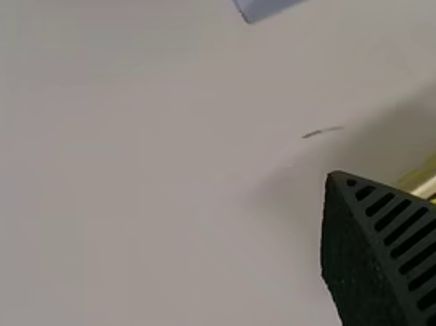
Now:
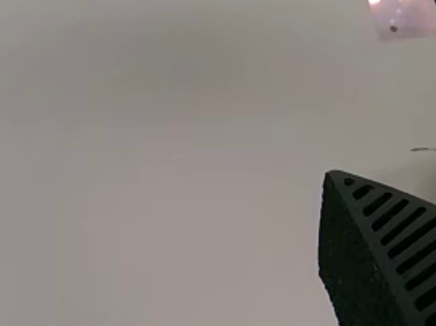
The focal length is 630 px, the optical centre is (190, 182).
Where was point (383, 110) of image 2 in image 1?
[265, 100]
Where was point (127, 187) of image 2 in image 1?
[12, 266]
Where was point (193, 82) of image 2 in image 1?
[54, 131]
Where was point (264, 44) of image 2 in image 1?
[121, 65]
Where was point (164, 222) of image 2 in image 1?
[59, 291]
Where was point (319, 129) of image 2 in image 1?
[200, 143]
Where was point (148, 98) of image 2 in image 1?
[10, 164]
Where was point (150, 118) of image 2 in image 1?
[17, 184]
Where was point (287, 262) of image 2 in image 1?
[196, 296]
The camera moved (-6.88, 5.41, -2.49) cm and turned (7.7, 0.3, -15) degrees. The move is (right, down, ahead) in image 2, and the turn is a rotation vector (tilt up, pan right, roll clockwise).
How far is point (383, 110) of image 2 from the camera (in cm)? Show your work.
Match in image 1: (265, 100)
Lens distortion: small
Without the rotation = (265, 100) rotated by (-7.7, -0.3, 15) degrees = (269, 206)
Disparity in x = 269 - 383 = -114 px
Pixels from centre = 269 - 190 = 79 px
Depth = (focal length * move right - pixels from centre * move ahead) / disparity = (630 * (-6.88) - 79 * (-2.49)) / (-114) = (-4334.4 - (-196.71)) / (-114) = -4137.69 / (-114) = 36.3 cm
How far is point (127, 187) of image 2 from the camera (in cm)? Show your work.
Match in image 1: (12, 266)
Lens distortion: small
Without the rotation = (12, 266) rotated by (-7.7, -0.3, 15) degrees = (-23, 302)
Disparity in x = -23 - 127 = -150 px
Pixels from centre = -23 - 190 = -213 px
Depth = (focal length * move right - pixels from centre * move ahead) / disparity = (630 * (-6.88) - (-213) * (-2.49)) / (-150) = (-4334.4 - 530.37) / (-150) = -4864.77 / (-150) = 32.4 cm
